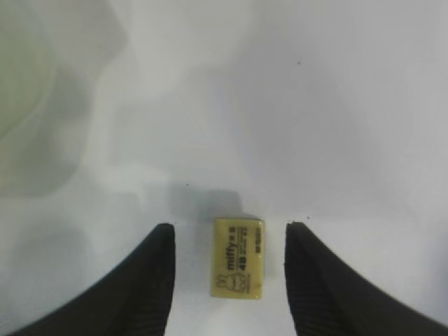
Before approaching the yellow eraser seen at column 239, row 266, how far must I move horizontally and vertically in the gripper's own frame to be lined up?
You'd move 0.2 inches to the right and 0.8 inches down.
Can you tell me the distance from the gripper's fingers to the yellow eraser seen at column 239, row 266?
The yellow eraser seen at column 239, row 266 is 1.0 inches away.
